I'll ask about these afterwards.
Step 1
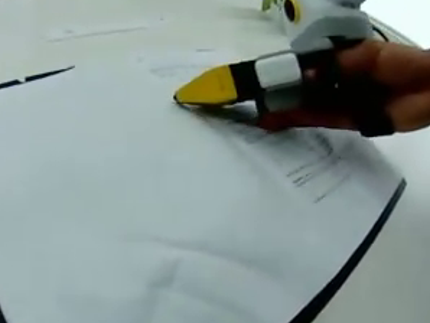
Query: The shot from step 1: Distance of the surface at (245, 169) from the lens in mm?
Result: Approximately 220 mm
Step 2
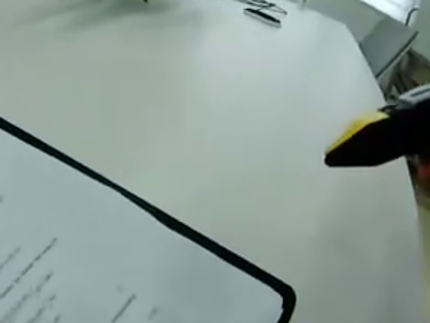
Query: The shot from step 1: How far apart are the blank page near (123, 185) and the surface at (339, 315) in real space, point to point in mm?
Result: Approximately 157 mm
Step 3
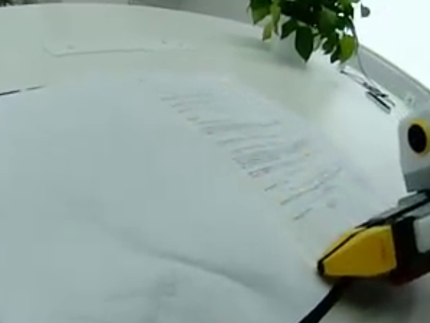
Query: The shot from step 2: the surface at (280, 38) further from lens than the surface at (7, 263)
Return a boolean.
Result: True
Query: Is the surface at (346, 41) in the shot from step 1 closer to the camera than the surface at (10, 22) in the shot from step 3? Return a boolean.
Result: True
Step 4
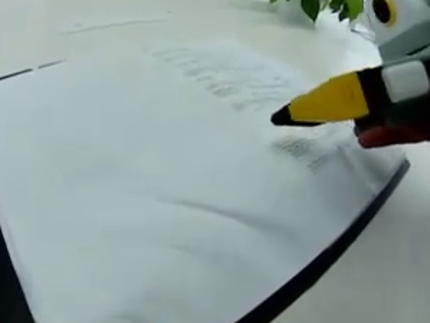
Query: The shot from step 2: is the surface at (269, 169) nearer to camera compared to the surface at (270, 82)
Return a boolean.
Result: True
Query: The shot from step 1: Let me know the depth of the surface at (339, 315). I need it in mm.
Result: Approximately 157 mm
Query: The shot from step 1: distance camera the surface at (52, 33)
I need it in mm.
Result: Approximately 391 mm
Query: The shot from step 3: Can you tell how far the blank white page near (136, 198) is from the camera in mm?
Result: Approximately 186 mm
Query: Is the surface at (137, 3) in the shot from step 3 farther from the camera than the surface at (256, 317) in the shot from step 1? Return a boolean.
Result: True
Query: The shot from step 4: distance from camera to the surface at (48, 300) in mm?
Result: Approximately 111 mm
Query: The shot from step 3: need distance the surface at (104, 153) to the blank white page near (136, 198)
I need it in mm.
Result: Approximately 52 mm
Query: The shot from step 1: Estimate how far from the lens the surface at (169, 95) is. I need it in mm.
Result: Approximately 279 mm
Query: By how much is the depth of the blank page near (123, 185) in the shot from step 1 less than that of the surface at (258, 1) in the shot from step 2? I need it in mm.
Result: 922 mm
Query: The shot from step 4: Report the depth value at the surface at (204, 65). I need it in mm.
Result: Approximately 337 mm
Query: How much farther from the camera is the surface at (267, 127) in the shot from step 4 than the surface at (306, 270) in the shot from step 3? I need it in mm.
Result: 77 mm
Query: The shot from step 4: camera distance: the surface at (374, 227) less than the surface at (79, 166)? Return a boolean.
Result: False
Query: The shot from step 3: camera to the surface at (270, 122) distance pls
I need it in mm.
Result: Approximately 360 mm
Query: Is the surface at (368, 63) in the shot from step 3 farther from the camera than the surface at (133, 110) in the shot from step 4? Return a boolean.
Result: True
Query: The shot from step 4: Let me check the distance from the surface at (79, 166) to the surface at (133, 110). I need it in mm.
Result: Approximately 77 mm
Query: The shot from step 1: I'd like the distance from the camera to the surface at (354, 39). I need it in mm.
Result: Approximately 215 mm
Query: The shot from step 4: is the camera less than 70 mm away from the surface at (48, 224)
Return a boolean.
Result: False
